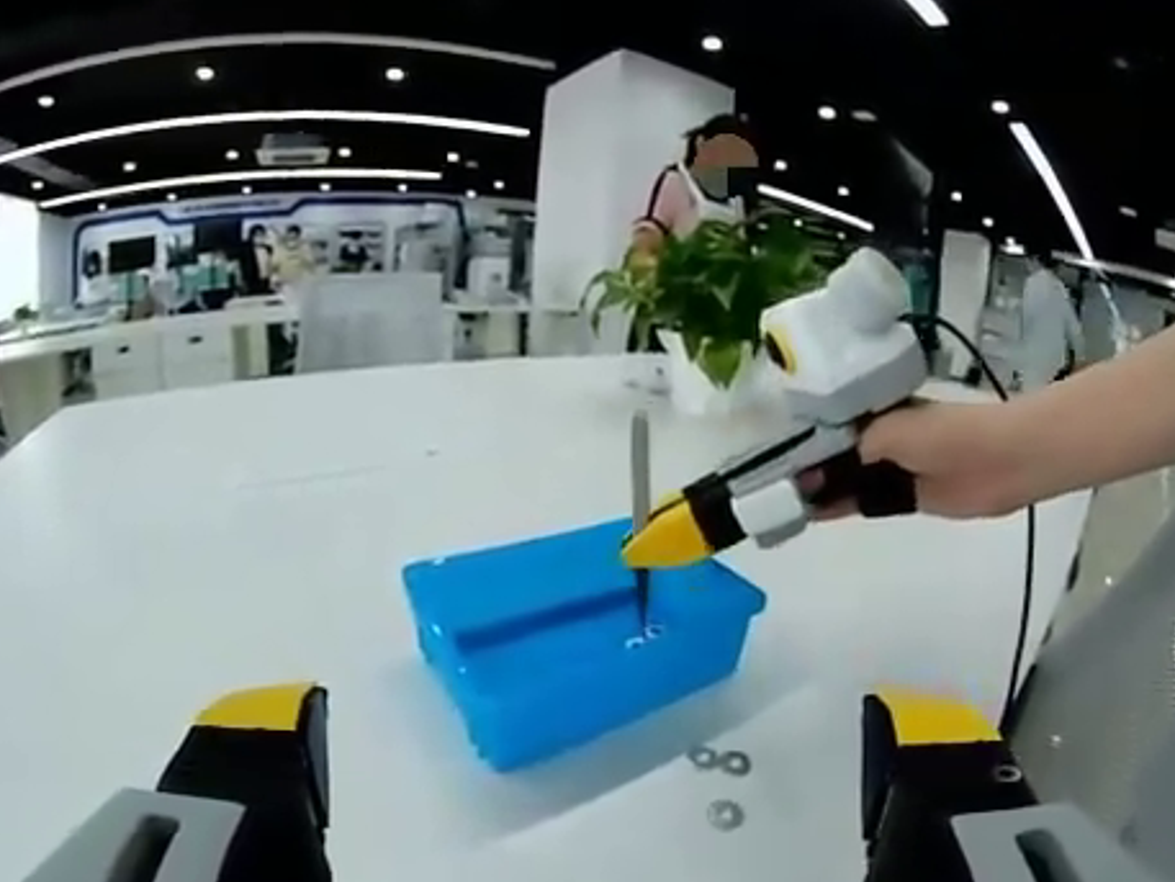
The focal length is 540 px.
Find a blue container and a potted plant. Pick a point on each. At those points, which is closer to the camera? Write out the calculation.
Blue container: pixel (538, 651), depth ≈ 29.7 cm
Potted plant: pixel (710, 284), depth ≈ 73.0 cm
Compare the depths: 29.7 < 73.0
Answer: blue container
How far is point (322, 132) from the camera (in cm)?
386.8
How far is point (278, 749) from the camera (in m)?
0.07
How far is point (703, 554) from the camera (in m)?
0.26
